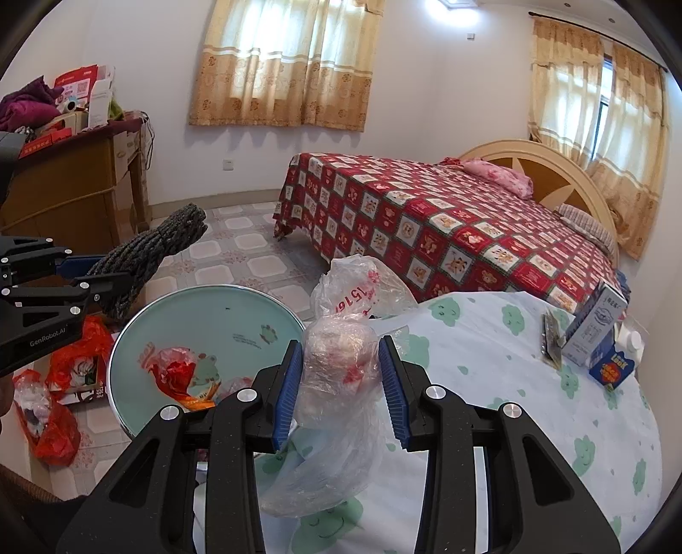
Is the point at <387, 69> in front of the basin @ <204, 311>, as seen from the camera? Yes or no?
No.
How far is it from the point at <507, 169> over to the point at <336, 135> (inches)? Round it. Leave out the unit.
62
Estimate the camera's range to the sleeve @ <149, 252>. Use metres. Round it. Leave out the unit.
0.17
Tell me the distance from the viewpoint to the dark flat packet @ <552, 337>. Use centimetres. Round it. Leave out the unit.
28
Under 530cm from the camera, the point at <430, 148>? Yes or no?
Yes.
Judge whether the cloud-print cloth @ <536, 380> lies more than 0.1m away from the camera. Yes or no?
Yes.
